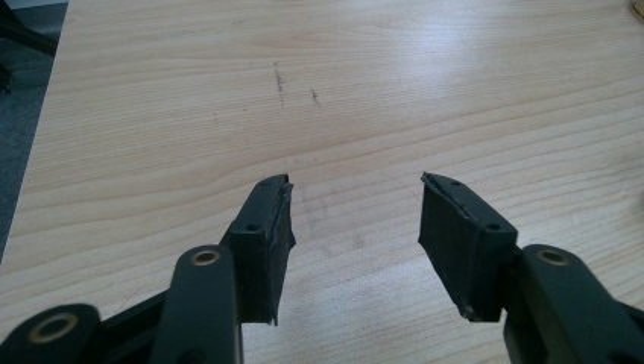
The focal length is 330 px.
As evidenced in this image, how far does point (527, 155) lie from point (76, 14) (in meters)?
0.34

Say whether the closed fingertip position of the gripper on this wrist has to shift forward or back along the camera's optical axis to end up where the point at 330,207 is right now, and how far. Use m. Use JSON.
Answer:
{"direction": "forward", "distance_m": 0.059}

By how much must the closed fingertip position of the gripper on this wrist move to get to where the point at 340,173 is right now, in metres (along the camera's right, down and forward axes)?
(0.001, -0.012, 0.069)

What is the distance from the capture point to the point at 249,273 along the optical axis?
0.246 ft

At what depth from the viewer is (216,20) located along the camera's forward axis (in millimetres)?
257

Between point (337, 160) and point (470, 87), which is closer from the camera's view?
point (337, 160)

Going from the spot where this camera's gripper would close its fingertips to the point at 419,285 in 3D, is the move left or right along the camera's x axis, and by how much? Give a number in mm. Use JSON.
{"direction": "right", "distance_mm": 35}

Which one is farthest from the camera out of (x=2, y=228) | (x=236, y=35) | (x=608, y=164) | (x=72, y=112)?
(x=2, y=228)

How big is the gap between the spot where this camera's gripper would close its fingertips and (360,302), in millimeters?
58

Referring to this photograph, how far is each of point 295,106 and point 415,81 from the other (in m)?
0.08

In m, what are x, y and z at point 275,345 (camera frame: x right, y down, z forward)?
(-0.020, 0.069, 0.138)

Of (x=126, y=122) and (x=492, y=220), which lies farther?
(x=126, y=122)

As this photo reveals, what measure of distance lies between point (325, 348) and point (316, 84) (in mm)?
158

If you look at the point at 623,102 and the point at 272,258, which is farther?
the point at 623,102

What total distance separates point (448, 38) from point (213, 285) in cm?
25.1

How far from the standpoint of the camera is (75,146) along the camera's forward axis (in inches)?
7.62

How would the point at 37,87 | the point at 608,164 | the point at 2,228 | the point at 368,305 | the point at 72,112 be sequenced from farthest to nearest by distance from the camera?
the point at 37,87, the point at 2,228, the point at 72,112, the point at 608,164, the point at 368,305

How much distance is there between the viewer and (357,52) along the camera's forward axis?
23.6 centimetres

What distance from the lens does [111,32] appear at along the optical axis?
24.9 centimetres

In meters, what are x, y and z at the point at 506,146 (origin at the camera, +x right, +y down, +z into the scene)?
(0.108, -0.021, 0.193)

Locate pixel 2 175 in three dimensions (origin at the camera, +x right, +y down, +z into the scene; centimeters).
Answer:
(-86.3, -1.9, 88.3)

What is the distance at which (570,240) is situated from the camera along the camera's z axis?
0.16 m

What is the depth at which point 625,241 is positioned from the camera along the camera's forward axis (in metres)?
0.16

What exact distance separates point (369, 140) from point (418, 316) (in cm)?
9.9

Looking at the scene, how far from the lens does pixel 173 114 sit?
206mm

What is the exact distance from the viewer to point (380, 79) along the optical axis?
222 millimetres

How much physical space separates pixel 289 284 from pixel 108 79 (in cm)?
18.9
